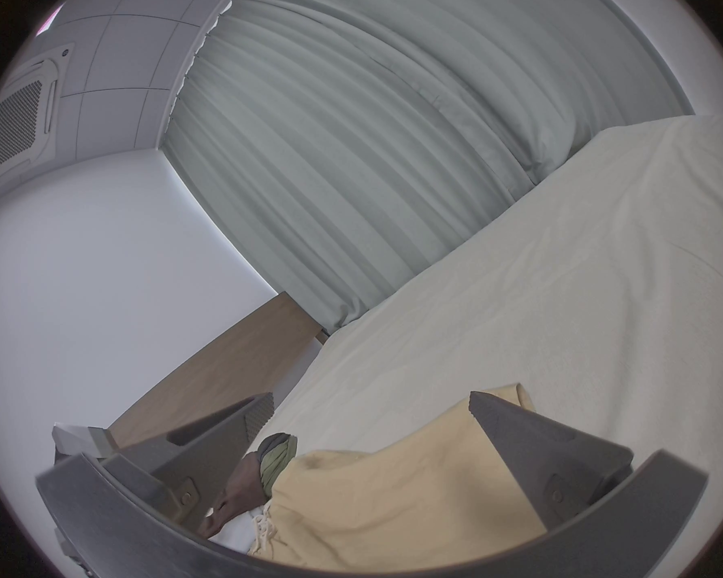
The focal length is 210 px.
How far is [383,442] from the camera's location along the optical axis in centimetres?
29.0

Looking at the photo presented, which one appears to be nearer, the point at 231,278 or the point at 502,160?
the point at 502,160

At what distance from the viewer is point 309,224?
1.198 meters

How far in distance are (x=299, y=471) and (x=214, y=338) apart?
1.057 meters

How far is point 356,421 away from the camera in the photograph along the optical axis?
15.70 inches

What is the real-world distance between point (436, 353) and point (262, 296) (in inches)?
51.97

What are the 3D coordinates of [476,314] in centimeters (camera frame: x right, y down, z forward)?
(23.4, 5.3, 39.4)

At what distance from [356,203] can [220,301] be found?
3.332 feet

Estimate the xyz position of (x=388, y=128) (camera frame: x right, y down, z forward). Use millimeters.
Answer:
(117, -738, 823)

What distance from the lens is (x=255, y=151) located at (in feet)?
3.531

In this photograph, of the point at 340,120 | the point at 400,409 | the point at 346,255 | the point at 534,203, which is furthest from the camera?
the point at 346,255

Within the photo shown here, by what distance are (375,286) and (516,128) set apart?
1078mm

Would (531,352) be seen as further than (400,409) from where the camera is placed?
No

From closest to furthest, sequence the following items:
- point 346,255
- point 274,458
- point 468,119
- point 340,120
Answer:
1. point 274,458
2. point 468,119
3. point 340,120
4. point 346,255

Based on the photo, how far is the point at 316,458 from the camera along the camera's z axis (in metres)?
0.311

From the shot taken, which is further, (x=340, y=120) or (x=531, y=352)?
(x=340, y=120)

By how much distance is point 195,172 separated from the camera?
126.9 centimetres

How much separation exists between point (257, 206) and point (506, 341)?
146.7cm

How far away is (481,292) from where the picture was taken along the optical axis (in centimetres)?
44.3

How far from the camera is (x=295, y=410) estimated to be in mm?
718

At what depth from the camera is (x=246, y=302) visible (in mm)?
1304

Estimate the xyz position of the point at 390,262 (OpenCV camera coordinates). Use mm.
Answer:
(154, -145, 1121)

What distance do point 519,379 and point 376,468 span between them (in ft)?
0.668
